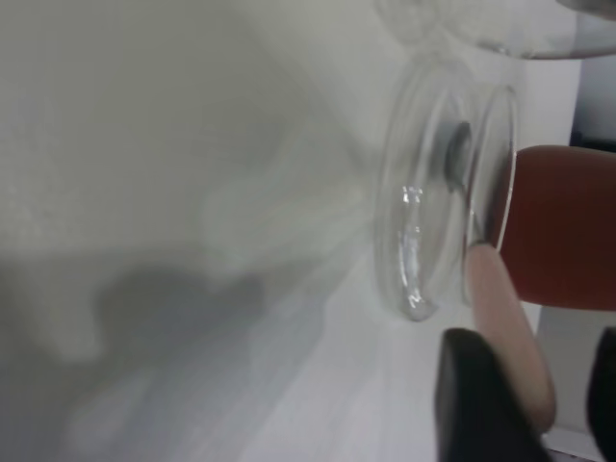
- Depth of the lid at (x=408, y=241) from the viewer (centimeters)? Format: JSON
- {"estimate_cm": 21.3}
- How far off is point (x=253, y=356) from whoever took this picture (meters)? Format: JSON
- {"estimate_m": 0.129}
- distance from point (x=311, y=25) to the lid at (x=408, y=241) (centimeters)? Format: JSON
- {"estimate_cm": 10.5}
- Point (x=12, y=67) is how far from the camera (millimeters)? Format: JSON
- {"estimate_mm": 68}
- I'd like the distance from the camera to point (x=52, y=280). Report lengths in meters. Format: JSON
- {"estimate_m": 0.078}
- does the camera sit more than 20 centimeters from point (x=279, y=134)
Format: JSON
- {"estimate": false}
